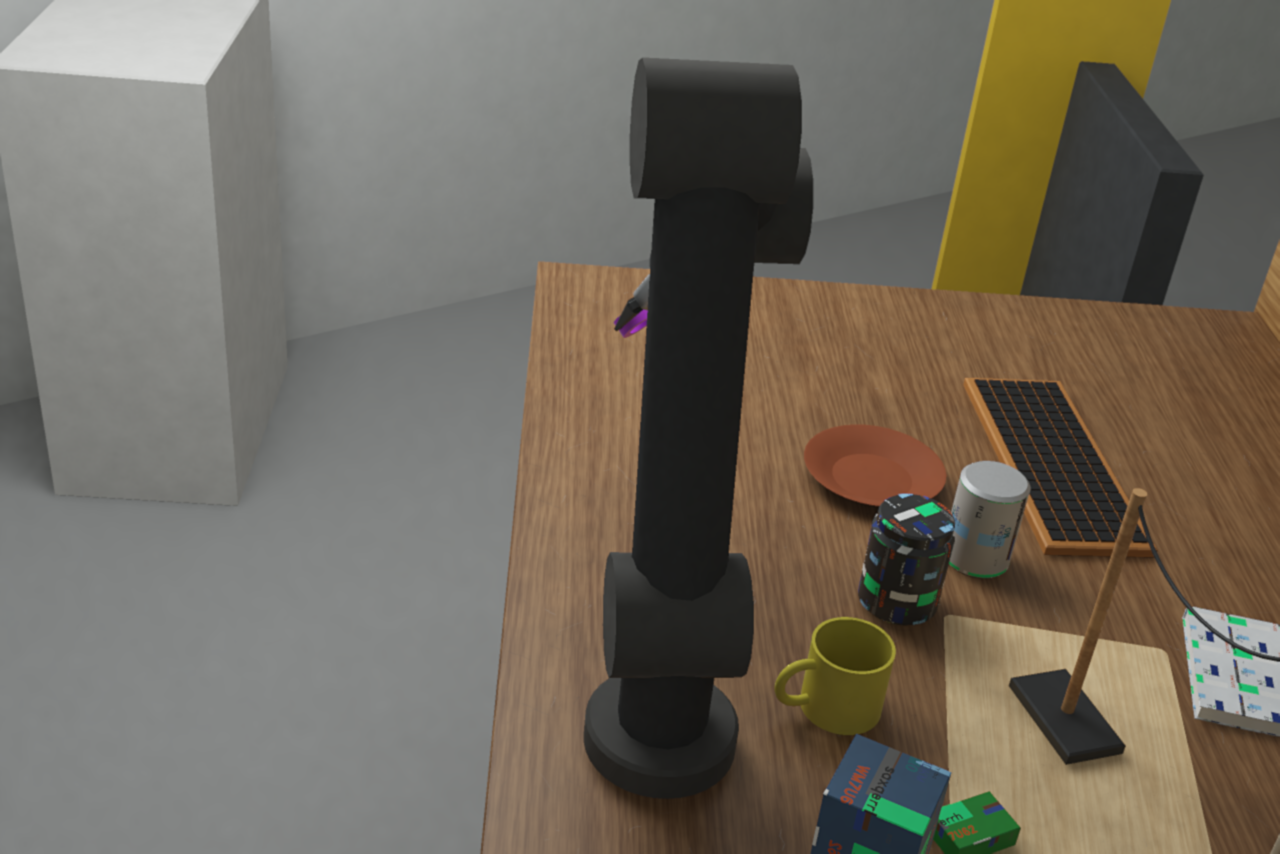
Measured from the camera, the point at <594, 136> is 3.90 m away.
In terms of distance to the camera, between the plate at <873, 463> and the jar at <907, 559> the larger belongs to the plate.
A string stretched from the can at <987, 518> to the point at <679, 339> would measure 0.55 m.
The distance between the lens and the keyboard at <1055, 466> is 1.79 m.
The keyboard at <1055, 466> and the point at <841, 673> sit about 0.56 m from each other.
Measured point to point, the jar at <907, 559> and the plate at <873, 463> are 0.31 m apart.
From the point at <180, 755> to the point at <675, 53> it is 2.25 m.
